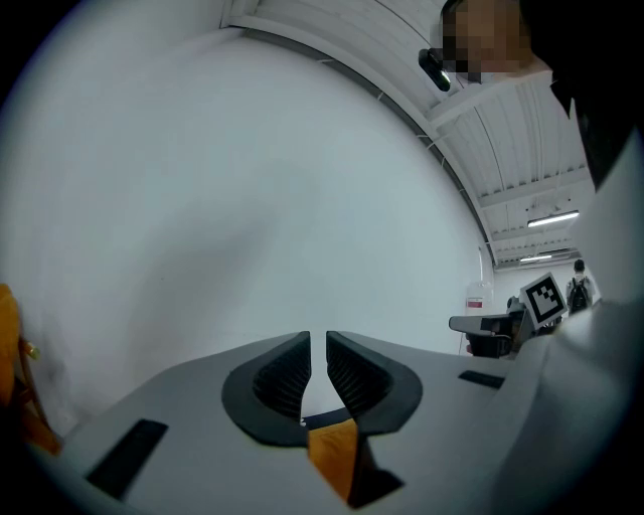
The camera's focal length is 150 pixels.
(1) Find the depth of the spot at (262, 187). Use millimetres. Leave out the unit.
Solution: 383
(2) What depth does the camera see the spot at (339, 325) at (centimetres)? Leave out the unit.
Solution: 43.7
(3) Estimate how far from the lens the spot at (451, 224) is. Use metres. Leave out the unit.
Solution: 1.135
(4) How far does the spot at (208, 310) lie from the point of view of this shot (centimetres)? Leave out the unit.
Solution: 28.9
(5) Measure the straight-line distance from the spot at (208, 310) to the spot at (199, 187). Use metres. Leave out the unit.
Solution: 0.300
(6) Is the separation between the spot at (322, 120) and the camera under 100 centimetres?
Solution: yes
